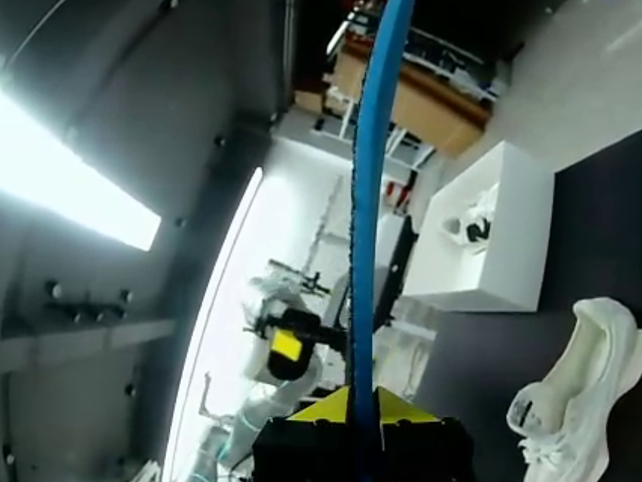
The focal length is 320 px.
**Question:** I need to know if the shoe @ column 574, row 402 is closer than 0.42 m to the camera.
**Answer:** yep

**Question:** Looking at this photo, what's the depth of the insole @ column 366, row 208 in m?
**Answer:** 0.08 m

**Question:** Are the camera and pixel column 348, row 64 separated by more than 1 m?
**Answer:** yep

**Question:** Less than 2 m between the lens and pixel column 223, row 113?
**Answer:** nope

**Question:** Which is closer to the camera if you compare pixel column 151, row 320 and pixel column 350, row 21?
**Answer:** pixel column 350, row 21

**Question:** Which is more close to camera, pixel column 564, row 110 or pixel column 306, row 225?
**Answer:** pixel column 564, row 110

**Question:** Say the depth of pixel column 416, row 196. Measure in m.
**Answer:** 4.61 m

